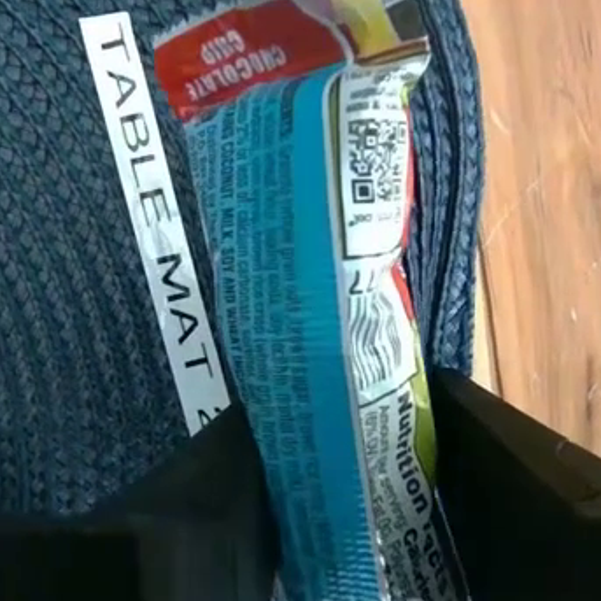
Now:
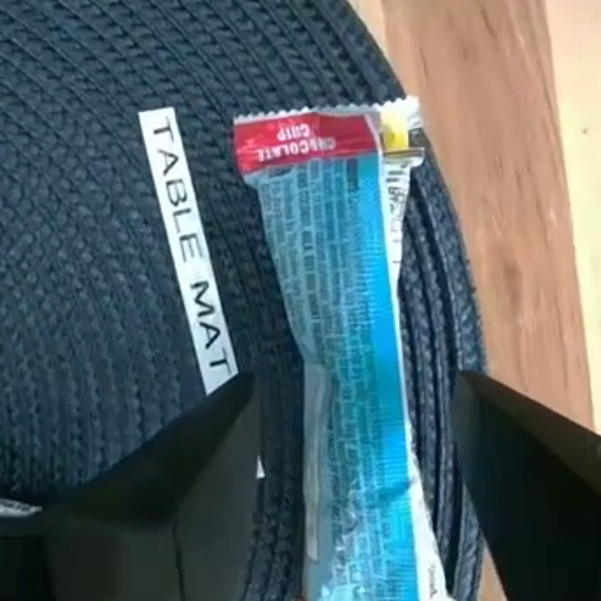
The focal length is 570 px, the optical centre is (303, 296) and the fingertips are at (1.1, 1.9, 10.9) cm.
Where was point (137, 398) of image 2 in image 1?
[87, 407]
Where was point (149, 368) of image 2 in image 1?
[102, 369]
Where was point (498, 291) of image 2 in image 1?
[581, 215]
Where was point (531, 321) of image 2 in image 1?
out of view
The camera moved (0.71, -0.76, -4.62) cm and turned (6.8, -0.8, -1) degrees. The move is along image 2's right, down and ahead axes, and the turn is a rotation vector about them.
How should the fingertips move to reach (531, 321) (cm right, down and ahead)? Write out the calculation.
Match in image 1: out of view, so can't triangulate
Depth ≈ 14.7 cm
Right of the camera = (x - centre x) · depth / focal length = (531 - 303) · 14.7 / 570 = 5.9 cm
Down from the camera = (y - centre y) · depth / focal length = (321 - 296) · 14.7 / 570 = 0.6 cm
Offset = (right, down, depth) - fingertips = (5.9, 0.6, 14.7) - (1.1, 1.9, 10.9) = (4.8, -1.3, 3.8) cm
Between the fingers? no
